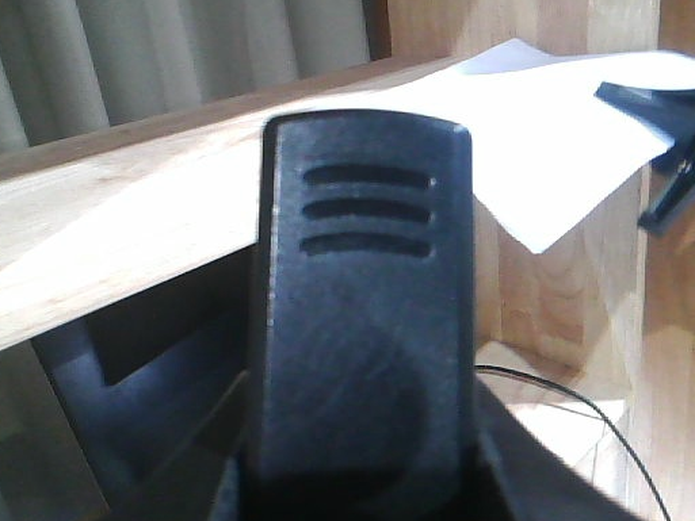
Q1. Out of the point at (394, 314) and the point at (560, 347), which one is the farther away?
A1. the point at (560, 347)

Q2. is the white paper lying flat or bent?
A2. It's bent, with a corner hanging down.

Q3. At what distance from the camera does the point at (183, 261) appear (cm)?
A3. 30.2 cm

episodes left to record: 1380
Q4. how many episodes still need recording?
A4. There are 1380 episodes left to record.

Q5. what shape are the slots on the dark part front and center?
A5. narrow, slightly curved horizontal slits

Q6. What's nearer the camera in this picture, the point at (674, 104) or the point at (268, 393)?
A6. the point at (268, 393)

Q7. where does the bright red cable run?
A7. the cable is black, at lower right

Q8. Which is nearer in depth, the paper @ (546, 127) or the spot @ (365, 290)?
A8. the spot @ (365, 290)

